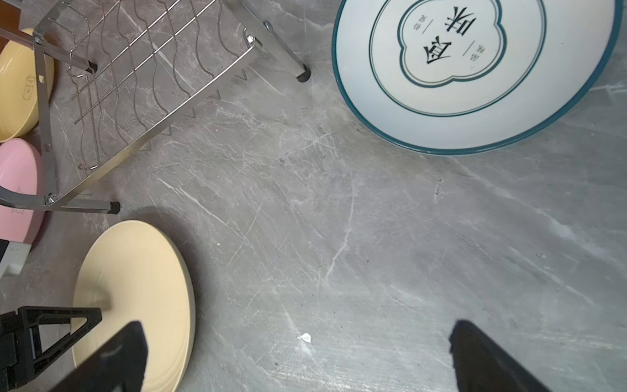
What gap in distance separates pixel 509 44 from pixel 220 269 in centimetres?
32.9

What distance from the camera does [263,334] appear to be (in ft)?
1.024

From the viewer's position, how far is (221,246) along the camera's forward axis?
337 mm

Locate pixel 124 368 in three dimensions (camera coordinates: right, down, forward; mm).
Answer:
(-51, 43, 86)

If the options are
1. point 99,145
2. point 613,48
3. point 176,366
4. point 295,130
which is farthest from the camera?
point 99,145

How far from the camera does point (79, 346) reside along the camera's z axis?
1.312ft

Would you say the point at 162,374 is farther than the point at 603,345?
Yes

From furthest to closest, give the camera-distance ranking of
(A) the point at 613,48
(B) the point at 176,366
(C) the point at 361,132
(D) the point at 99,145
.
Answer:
(D) the point at 99,145 → (B) the point at 176,366 → (C) the point at 361,132 → (A) the point at 613,48

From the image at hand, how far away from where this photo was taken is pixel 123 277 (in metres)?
0.393

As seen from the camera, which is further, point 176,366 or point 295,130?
point 176,366

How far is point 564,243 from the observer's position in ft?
0.742

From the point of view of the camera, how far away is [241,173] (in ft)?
1.096

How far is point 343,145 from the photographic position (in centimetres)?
29.1

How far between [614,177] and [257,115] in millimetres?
296

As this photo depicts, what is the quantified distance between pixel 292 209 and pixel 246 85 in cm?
14.6

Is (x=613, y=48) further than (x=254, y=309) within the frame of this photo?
No

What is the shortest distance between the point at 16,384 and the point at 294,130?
0.345 m

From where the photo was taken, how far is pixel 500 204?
0.242 m

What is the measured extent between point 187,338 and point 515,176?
13.15 inches

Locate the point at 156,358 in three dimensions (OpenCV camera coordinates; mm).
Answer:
(-178, 170, 361)

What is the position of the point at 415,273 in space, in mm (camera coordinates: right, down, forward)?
(82, 57, 262)

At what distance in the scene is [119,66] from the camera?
434 mm

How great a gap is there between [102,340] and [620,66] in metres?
0.575
